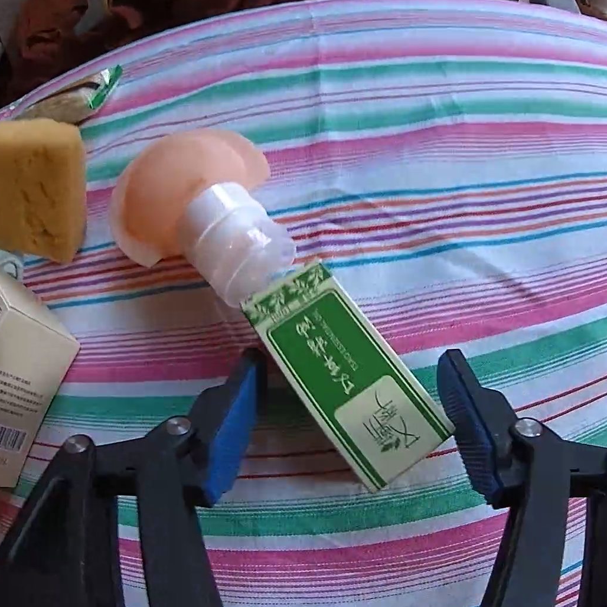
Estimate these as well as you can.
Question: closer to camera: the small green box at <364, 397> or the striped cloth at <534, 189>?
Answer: small green box

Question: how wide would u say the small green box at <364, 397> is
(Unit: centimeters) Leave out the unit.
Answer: 2.9

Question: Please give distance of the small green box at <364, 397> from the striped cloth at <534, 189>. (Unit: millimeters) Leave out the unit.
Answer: 133

